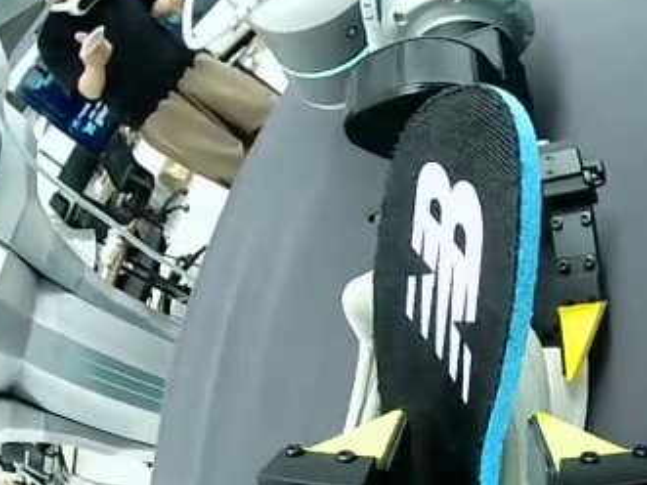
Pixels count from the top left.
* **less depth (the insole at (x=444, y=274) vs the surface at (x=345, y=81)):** The insole at (x=444, y=274)
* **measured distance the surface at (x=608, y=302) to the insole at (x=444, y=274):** 14.2 centimeters
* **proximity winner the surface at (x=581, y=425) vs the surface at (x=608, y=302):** The surface at (x=581, y=425)
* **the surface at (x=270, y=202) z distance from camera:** 49.5 centimeters
